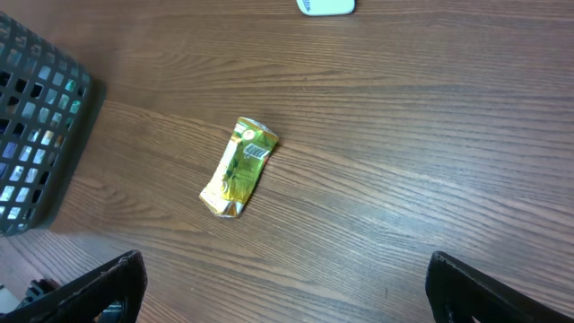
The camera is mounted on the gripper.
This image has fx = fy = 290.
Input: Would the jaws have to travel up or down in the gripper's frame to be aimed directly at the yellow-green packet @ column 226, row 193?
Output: down
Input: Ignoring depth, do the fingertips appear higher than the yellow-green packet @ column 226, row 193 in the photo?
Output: no
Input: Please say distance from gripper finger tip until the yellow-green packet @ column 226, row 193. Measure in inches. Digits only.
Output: 11.9
